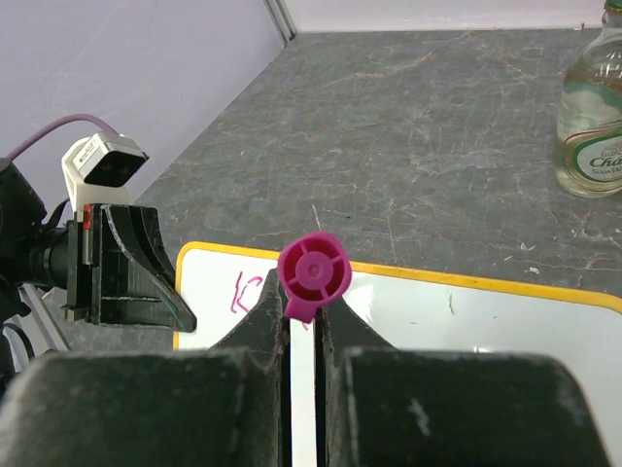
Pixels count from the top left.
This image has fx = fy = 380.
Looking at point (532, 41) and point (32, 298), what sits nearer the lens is point (532, 41).
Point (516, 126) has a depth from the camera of 423 mm.
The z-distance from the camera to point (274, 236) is 475 mm.
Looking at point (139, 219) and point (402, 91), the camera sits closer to point (139, 219).
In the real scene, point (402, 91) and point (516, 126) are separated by 175 mm, point to point.
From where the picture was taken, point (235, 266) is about 281 mm away.
